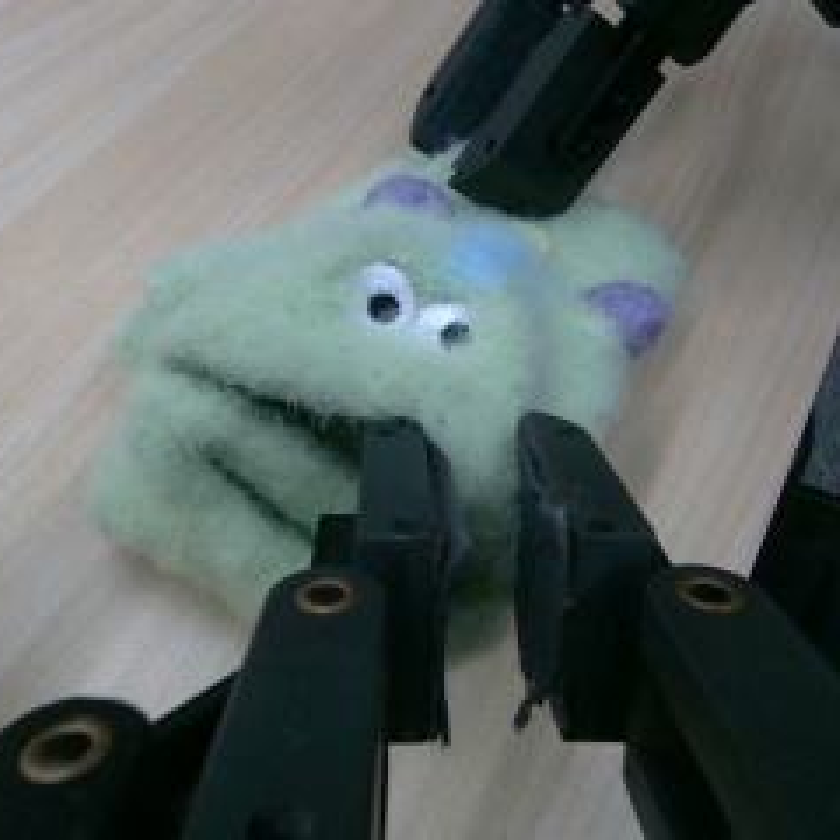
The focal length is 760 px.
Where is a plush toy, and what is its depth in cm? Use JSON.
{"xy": [442, 313], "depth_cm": 10.0}
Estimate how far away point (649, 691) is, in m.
0.070
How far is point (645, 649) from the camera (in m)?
0.067
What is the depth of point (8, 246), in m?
0.187
